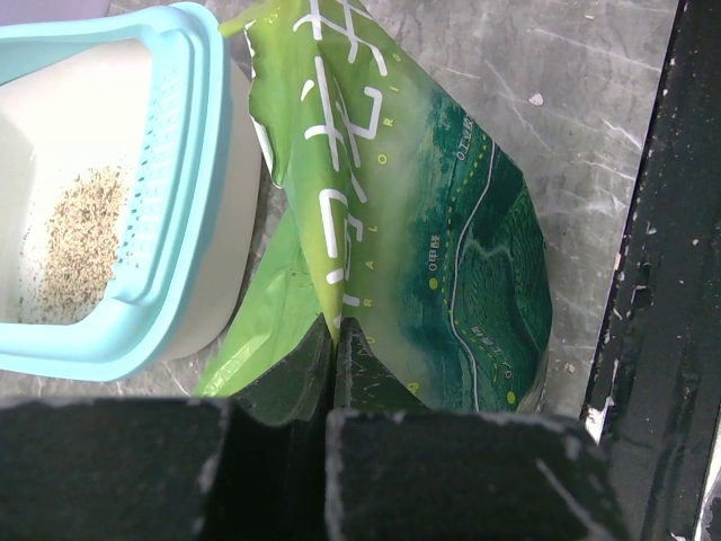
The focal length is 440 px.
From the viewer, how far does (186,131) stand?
32.9 centimetres

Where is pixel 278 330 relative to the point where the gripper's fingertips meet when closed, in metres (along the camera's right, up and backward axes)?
(-0.024, -0.004, -0.015)

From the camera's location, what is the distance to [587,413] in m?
0.261

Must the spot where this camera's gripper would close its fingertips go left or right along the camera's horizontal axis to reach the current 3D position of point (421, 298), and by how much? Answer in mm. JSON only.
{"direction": "right", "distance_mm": 30}

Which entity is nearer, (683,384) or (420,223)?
(420,223)

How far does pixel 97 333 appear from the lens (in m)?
0.307

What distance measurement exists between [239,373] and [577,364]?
0.206 metres

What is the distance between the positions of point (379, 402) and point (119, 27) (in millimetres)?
429

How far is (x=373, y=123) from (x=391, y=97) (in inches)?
0.56

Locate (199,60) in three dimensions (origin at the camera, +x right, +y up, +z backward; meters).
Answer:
(-0.124, 0.165, -0.340)

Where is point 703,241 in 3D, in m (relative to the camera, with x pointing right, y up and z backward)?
(0.197, 0.018, -0.250)

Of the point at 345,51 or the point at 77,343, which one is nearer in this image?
the point at 345,51

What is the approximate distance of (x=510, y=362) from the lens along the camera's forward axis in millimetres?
189

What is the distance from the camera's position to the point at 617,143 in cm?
28.3

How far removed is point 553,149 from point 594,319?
11.9 cm

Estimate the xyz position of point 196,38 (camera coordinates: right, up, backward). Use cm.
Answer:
(-12.8, 18.4, -34.4)

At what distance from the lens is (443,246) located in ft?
0.589

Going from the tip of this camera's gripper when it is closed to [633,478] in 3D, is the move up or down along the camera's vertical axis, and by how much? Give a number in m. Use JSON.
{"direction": "down", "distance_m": 0.097}

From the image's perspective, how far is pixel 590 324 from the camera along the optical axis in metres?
0.270

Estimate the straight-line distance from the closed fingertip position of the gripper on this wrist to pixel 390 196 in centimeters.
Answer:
5.1

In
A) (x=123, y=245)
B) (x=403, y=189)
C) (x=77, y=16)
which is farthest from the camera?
(x=77, y=16)

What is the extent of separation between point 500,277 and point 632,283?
4.51 inches

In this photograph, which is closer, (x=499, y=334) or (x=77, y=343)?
(x=499, y=334)

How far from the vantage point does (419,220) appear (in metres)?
0.171

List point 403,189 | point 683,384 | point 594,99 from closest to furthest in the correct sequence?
point 403,189, point 683,384, point 594,99

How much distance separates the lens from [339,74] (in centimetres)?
15.3

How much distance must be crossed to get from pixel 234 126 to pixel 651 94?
0.304 m
